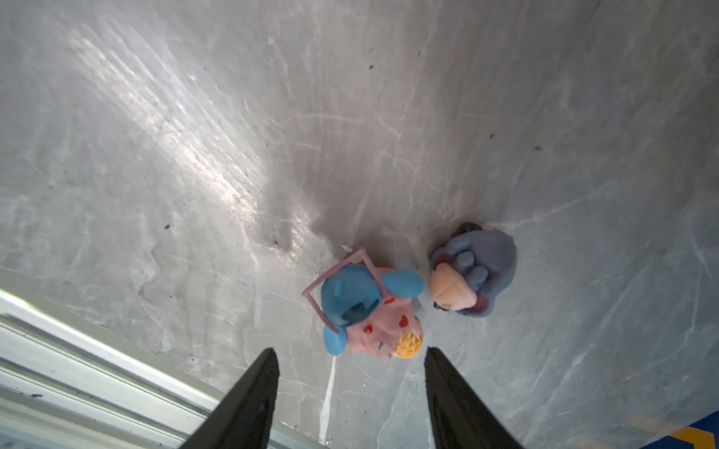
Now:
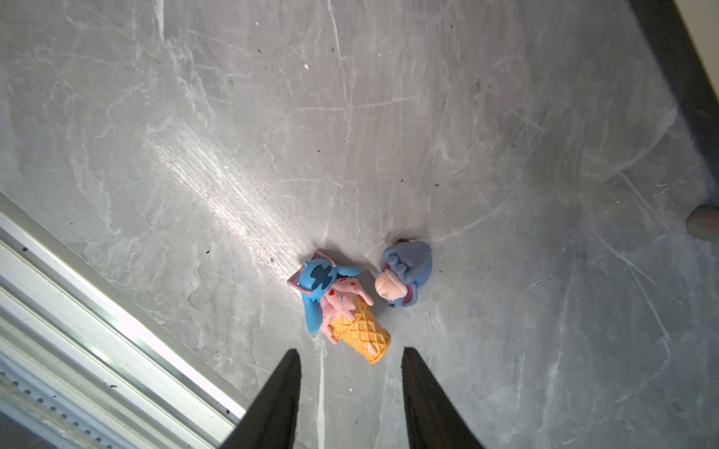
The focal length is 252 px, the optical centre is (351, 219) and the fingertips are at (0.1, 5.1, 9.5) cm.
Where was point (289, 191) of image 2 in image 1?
[310, 136]
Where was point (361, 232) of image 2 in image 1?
[414, 209]
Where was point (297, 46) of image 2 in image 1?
out of view
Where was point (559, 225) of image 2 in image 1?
[657, 215]
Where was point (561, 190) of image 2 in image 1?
[682, 170]
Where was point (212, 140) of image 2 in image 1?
[160, 14]
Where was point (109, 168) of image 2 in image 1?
out of view
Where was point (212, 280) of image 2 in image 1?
[179, 268]
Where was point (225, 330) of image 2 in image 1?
[203, 330]
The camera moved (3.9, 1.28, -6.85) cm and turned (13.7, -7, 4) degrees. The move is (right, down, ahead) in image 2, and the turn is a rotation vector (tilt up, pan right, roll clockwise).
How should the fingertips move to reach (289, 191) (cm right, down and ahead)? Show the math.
Same point in image 1: (310, 136)
Lens distortion: small
Corrected for the turn = (310, 136) rotated by (-13.7, 7, -4) degrees = (339, 201)
Shift in x = 339 - 289 = 50 px
Pixels from centre = 339 - 351 = -12 px
Depth = (focal length * move right - pixels from centre * move ahead) / shift = (252 * 3.9 - (-12) * (-6.85)) / 50 = (982.8 - 82.2) / 50 = 900.6 / 50 = 18.0 cm
Right of the camera: about -4.5 cm
Down from the camera: about -1.8 cm
Offset = (right, down, depth) - fingertips = (-4.5, -1.8, 18.0) - (0.1, 5.1, 9.5) = (-4.6, -6.9, 8.5) cm
Between the fingers? no
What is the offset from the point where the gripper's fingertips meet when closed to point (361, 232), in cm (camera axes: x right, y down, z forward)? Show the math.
Same point in image 1: (414, 209)
Lens distortion: small
Corrected for the turn = (414, 209) rotated by (-13.7, 7, -4) degrees = (451, 265)
Shift in x = 451 - 361 = 90 px
Pixels from centre = 451 - 351 = 100 px
Depth = (focal length * move right - pixels from centre * move ahead) / shift = (252 * 3.9 - 100 * (-6.85)) / 90 = (982.8 - (-685)) / 90 = 1667.8 / 90 = 18.5 cm
Right of the camera = (x - centre x) * depth / focal length = (361 - 351) * 18.5 / 252 = 0.7 cm
Down from the camera = (y - centre y) * depth / focal length = (232 - 219) * 18.5 / 252 = 1.0 cm
Offset = (right, down, depth) - fingertips = (0.7, 1.0, 18.5) - (0.1, 5.1, 9.5) = (0.6, -4.1, 9.0) cm
Between the fingers? no
